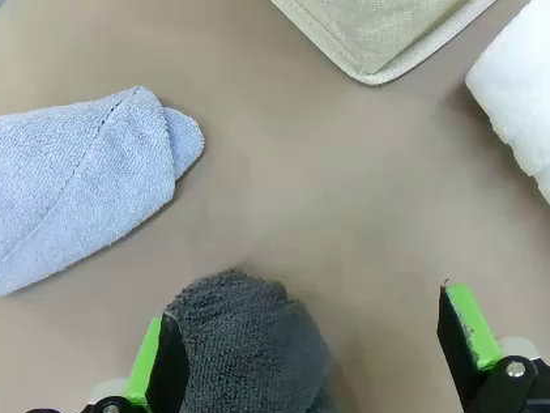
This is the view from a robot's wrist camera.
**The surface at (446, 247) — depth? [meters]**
0.234 m

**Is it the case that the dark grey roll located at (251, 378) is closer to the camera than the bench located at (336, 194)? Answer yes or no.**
yes

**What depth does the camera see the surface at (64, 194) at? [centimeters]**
21.2 cm

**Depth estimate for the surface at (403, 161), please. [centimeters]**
24.1 cm

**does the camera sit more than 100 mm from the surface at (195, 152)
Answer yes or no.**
yes

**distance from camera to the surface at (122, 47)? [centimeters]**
27.6 cm

